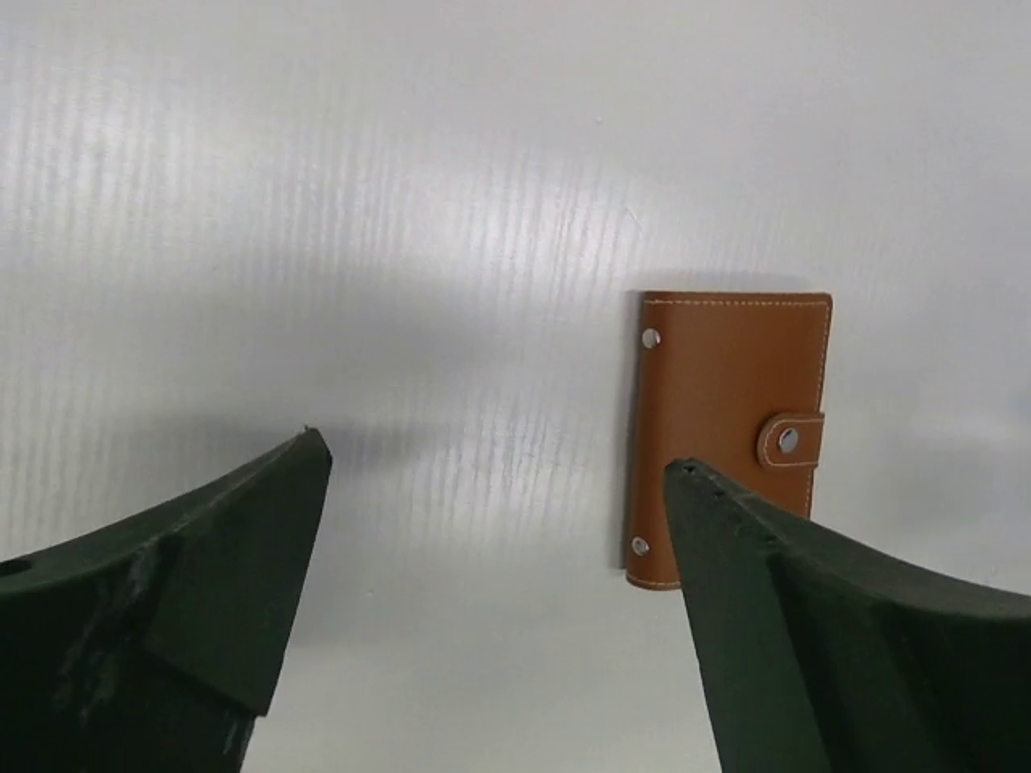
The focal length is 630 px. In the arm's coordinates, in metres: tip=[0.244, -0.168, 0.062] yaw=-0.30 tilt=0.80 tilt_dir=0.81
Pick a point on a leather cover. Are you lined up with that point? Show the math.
Leather cover: pixel (732, 374)
Spot straight below the gripper: (431, 430)
Gap right in the image ≈ 0.100 m
Gap up in the image ≈ 0.014 m
Image right, in the arm's axes = (cos(yaw), sin(yaw)) = (cos(-0.30), sin(-0.30)) = (0.955, -0.296)
Image up, in the arm's axes = (-sin(yaw), cos(yaw)) = (0.296, 0.955)
Move = gap right × image right + gap up × image up = 0.100 × (0.955, -0.296) + 0.014 × (0.296, 0.955) = (0.100, -0.016) m
New position = tip + move = (0.244, -0.168) + (0.100, -0.016) = (0.344, -0.184) m
Length of the move = √(0.100² + (-0.016)²) = 0.101 m
Lined up (within 0.02 m)? 0.101 ≥ 0.02, so no
